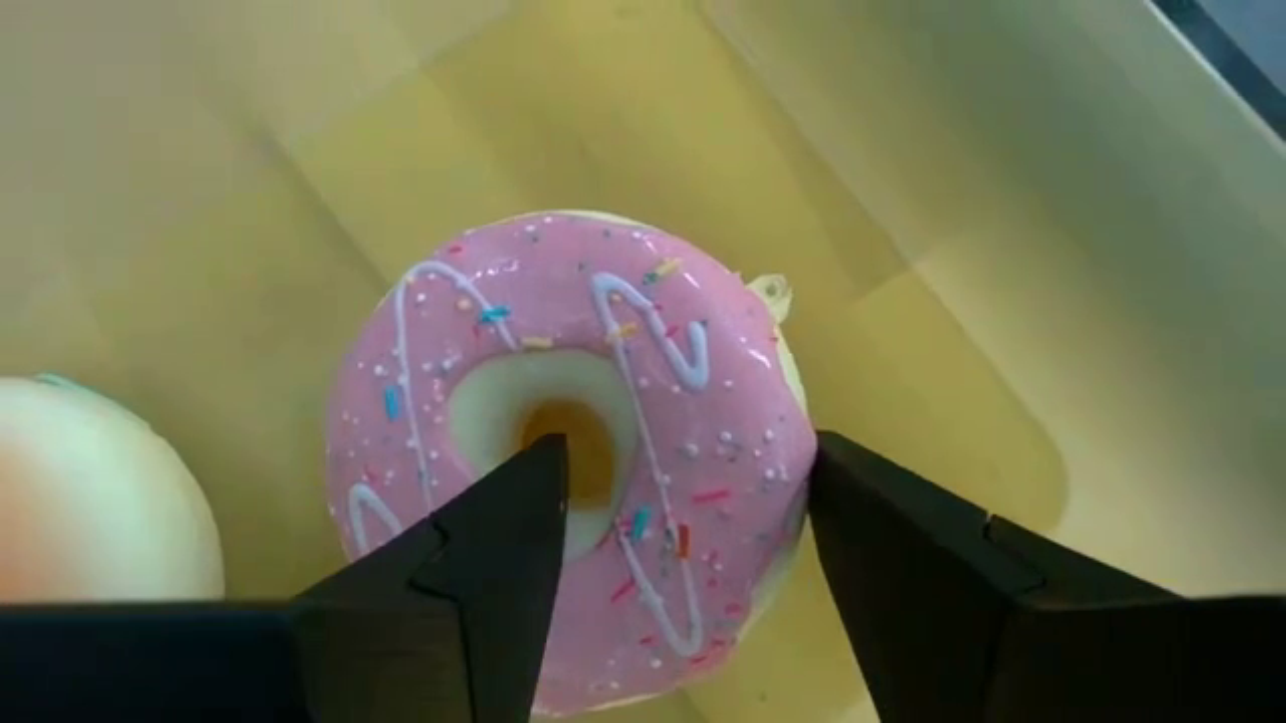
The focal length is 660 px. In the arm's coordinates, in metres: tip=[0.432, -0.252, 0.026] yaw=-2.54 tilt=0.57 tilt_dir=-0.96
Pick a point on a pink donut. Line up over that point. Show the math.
Pink donut: at (559, 282)
Spot straight below the gripper: (704, 468)
Gap right in the image ≈ -0.022 m
Gap up in the image ≈ 0.026 m
Image right, in the arm's axes = (cos(yaw), sin(yaw)) = (cos(-2.54), sin(-2.54)) = (-0.824, -0.566)
Image up, in the arm's axes = (-sin(yaw), cos(yaw)) = (0.566, -0.824)
Move = gap right * image right + gap up * image up = -0.022 * (-0.824, -0.566) + 0.026 * (0.566, -0.824) = (0.033, -0.009) m
Target = tip + move = (0.432, -0.252) + (0.033, -0.009) = (0.465, -0.261) m
Distance to move = sqrt(0.033^2 + (-0.009)^2) = 0.034 m
Lined up to begin with (within 0.02 m)? 0.034 >= 0.02, so no
